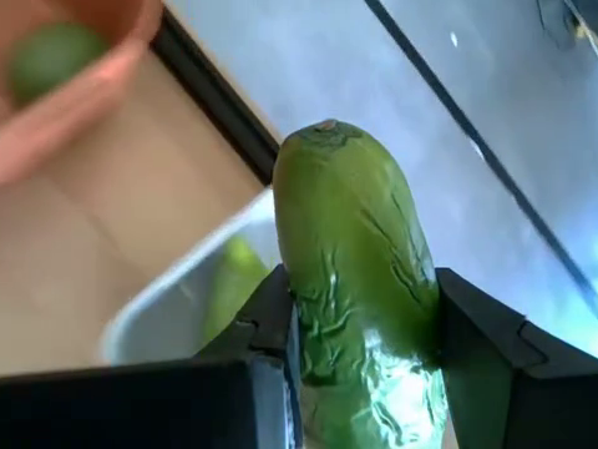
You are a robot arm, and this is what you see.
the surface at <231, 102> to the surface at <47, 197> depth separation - 1.7 inches.
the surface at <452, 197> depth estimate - 57.9 inches.
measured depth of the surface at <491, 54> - 68.7 inches.
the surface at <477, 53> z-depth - 67.3 inches.
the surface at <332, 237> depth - 3.3 inches.
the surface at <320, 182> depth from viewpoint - 3.3 inches.
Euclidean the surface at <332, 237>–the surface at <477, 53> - 77.0 inches.
